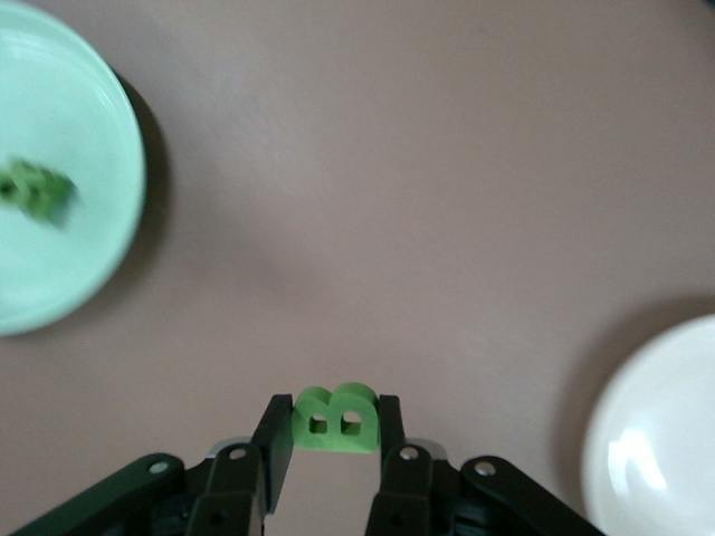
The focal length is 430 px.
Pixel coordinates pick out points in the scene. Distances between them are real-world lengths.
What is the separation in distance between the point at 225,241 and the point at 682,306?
1.018 ft

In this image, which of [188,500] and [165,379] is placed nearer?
[188,500]

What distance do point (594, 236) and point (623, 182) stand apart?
0.134 feet

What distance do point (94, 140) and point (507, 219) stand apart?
10.93 inches

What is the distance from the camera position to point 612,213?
0.946ft

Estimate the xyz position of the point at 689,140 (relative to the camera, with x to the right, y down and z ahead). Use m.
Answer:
(0.220, -0.089, 0.287)

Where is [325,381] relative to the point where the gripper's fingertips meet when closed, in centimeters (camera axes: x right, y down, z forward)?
(-1.3, 1.1, 12.6)

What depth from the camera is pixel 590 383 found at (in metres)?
0.291

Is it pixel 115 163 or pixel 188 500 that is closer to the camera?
pixel 188 500

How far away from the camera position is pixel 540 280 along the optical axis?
28.9 cm

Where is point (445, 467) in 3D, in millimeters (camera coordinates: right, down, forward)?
(23, 54, 120)

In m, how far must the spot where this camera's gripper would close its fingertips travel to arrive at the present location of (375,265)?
0.143

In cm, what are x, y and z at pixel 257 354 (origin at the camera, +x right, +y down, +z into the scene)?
(-6.9, 5.5, 29.0)

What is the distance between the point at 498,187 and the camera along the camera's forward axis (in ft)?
0.944

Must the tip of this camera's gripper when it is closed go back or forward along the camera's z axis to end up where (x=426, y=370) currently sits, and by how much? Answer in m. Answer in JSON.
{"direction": "forward", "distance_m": 0.126}

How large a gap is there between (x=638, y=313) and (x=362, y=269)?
0.619ft

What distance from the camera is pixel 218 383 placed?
0.951 ft

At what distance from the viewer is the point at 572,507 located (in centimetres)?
29.3

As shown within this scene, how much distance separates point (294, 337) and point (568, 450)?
20.1 cm

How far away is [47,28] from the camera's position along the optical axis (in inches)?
10.34

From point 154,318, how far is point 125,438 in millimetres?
84

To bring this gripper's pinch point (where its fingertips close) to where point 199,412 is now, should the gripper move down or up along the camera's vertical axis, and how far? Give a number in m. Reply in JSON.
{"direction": "down", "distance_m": 0.032}

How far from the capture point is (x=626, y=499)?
0.286 m

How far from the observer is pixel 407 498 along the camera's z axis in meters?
0.092

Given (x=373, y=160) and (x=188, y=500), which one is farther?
(x=373, y=160)
